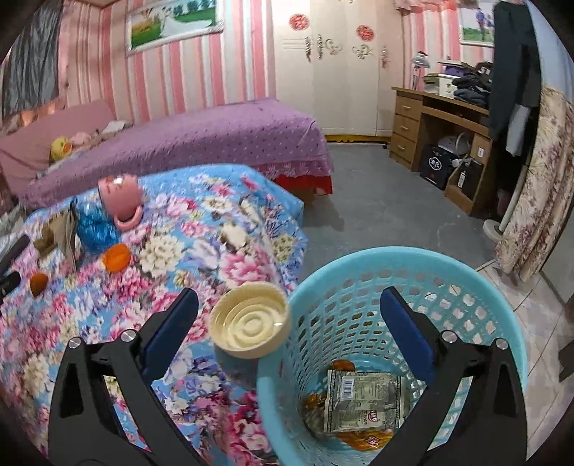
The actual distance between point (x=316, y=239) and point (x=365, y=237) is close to 0.24 m.
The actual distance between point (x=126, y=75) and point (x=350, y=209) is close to 3.17 m.
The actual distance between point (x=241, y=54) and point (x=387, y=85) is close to 1.81 m.
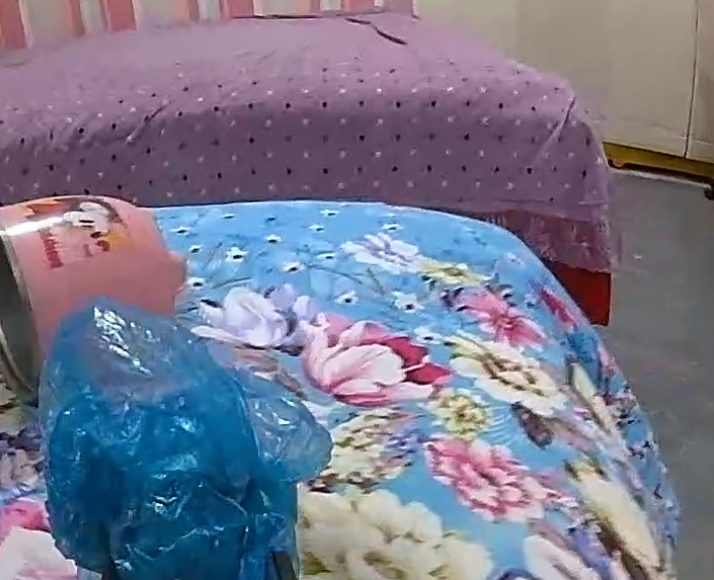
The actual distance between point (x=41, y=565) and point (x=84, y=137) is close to 0.80 m.
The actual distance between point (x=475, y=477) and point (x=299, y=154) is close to 0.75 m.
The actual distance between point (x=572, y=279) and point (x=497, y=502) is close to 0.87 m.
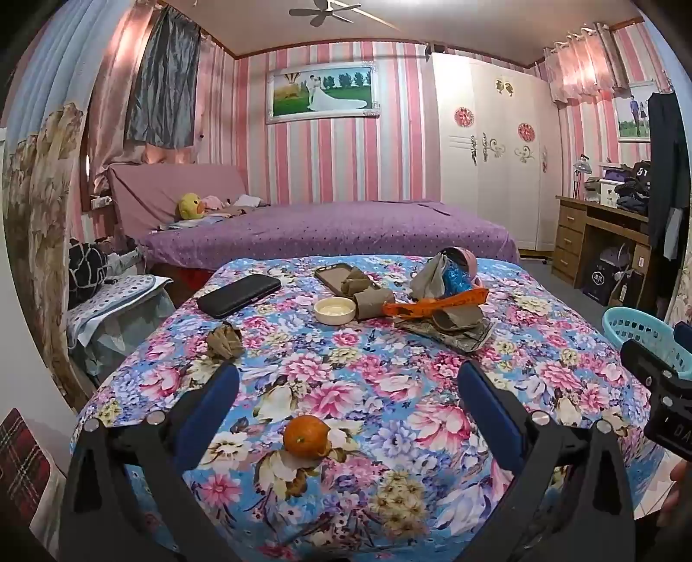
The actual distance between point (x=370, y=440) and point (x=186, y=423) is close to 0.17 m.
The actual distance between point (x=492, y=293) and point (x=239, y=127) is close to 3.41 m.
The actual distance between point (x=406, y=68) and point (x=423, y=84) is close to 0.30 m.
